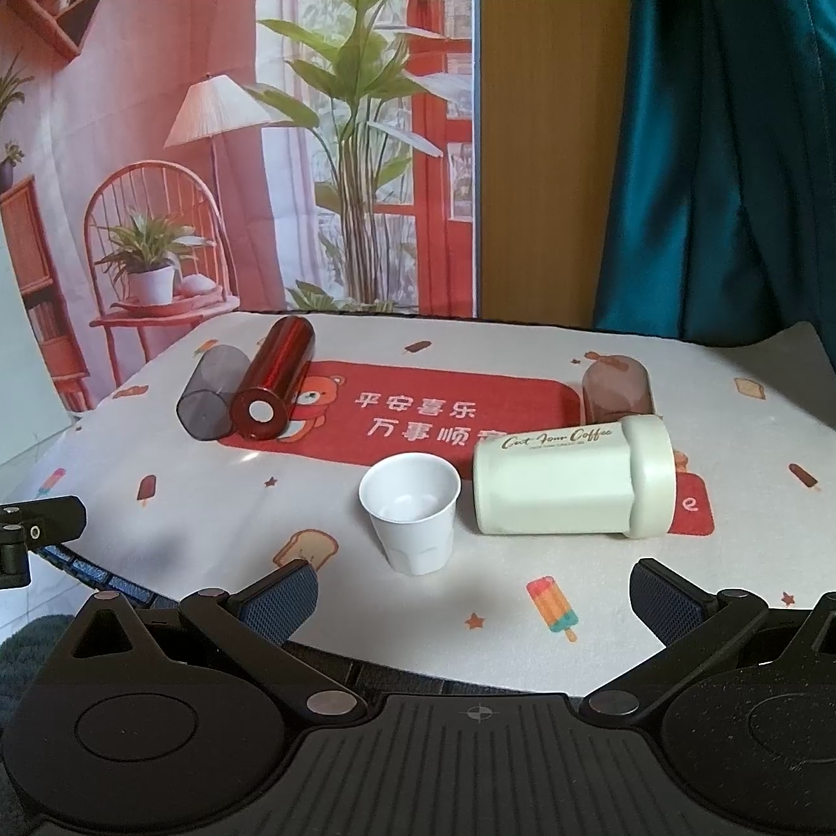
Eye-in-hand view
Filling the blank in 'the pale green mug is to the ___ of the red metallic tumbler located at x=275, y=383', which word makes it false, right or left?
Left
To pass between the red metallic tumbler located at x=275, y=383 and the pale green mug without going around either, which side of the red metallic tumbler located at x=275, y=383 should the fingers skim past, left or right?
Right
